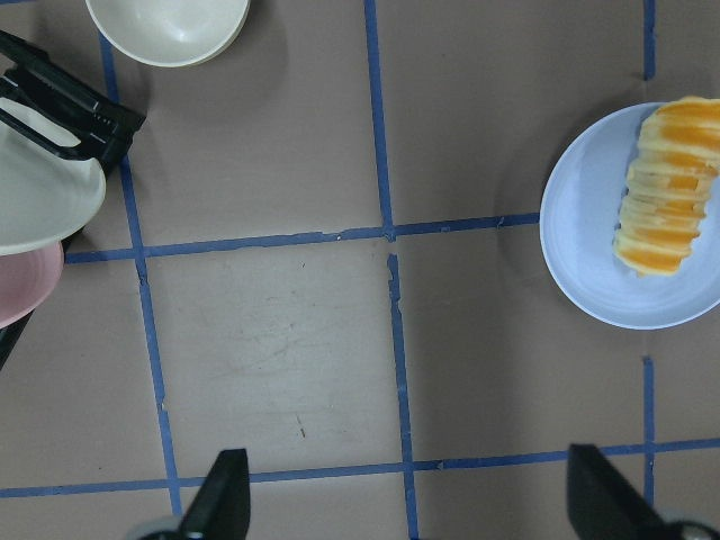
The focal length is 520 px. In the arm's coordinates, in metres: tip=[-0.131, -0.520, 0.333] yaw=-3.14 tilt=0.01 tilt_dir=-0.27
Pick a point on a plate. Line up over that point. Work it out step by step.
Plate: pixel (586, 185)
Where the gripper would land: (383, 292)
Gap right in the picture: about 0.186 m
Gap up in the picture: about 0.098 m
Picture right, in the arm's axes = (cos(yaw), sin(yaw)) = (cos(-3.14), sin(-3.14)) = (-1.000, -0.002)
Picture up, in the arm's axes = (-sin(yaw), cos(yaw)) = (0.002, -1.000)
Move = gap right * picture right + gap up * picture up = 0.186 * (-1.000, -0.002) + 0.098 * (0.002, -1.000) = (-0.186, -0.098) m
New position = tip + move = (-0.131, -0.520) + (-0.186, -0.098) = (-0.317, -0.618) m
Length of the move = sqrt((-0.186)^2 + (-0.098)^2) = 0.210 m
Lined up before moving (within 0.02 m)? 0.210 >= 0.02, so no
